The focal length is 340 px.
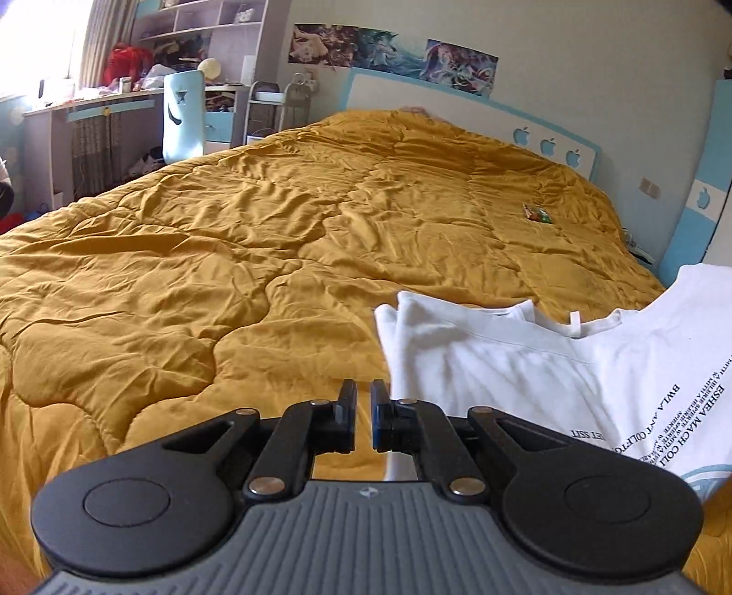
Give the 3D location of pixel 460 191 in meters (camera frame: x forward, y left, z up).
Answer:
(1.114, -0.317, 0.398)

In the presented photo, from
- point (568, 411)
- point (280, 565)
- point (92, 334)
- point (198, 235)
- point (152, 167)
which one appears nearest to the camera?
point (280, 565)

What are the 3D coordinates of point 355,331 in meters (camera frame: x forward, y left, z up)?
(0.316, 0.012, -0.023)

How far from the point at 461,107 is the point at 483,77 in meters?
0.246

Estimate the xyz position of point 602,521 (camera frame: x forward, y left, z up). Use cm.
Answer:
(4.1, -4.2, -3.9)

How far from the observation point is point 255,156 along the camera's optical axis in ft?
2.857

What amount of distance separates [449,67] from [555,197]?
954mm

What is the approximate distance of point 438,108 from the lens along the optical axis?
1663 millimetres

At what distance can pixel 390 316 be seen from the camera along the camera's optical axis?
32.0 centimetres

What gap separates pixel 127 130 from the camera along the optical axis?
5.772 ft

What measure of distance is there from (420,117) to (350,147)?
0.479 meters

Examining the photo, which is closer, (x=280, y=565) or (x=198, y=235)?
(x=280, y=565)

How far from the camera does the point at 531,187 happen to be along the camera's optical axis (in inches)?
54.71

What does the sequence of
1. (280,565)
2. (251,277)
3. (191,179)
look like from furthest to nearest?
1. (191,179)
2. (251,277)
3. (280,565)

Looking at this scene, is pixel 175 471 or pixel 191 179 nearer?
pixel 175 471

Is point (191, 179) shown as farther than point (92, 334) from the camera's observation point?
Yes

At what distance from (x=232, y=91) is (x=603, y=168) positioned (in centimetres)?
220.8

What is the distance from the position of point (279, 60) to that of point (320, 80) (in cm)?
31.9

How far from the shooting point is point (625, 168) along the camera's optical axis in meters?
1.550

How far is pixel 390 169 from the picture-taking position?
3.794 ft

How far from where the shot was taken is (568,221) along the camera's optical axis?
119.9 centimetres

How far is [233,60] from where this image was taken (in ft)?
5.264

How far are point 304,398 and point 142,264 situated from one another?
278mm
